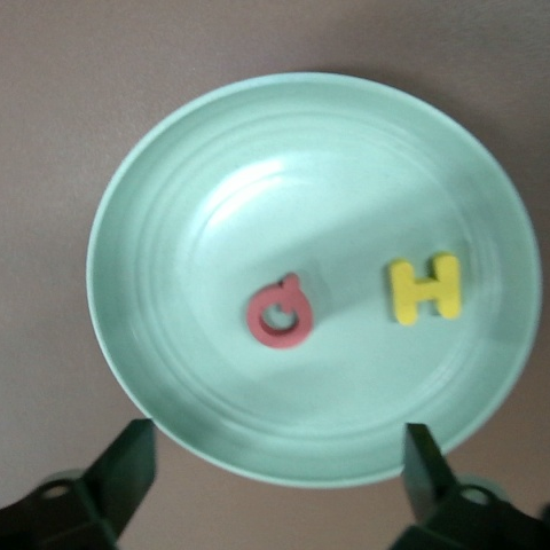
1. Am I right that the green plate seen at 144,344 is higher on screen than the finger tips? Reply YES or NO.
YES
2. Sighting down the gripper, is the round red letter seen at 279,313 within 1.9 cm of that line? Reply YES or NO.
NO
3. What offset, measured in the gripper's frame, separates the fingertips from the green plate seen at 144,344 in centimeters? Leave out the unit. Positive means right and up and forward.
(-7.3, +2.4, +6.3)
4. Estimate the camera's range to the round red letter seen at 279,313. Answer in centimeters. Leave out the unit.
22.0
